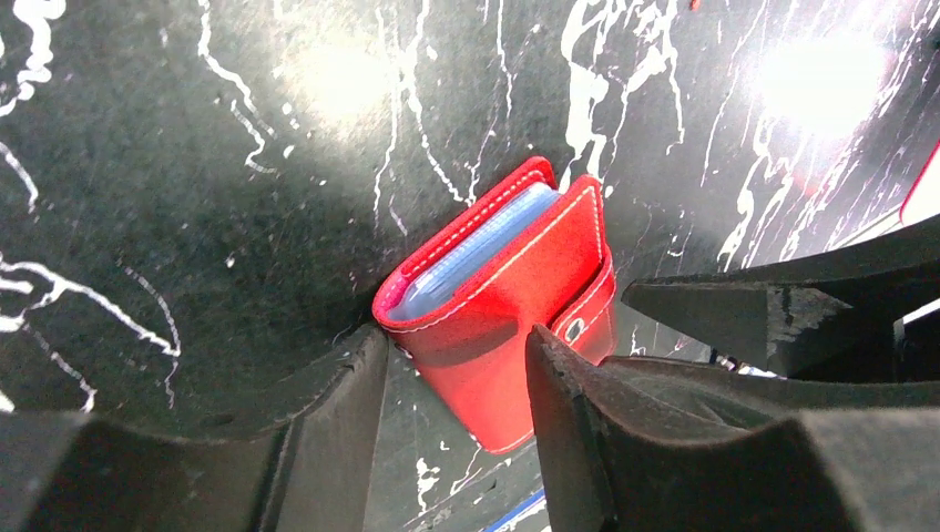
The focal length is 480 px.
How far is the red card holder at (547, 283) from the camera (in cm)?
15.9
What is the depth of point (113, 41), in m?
0.08
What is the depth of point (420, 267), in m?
0.14
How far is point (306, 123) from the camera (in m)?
0.11
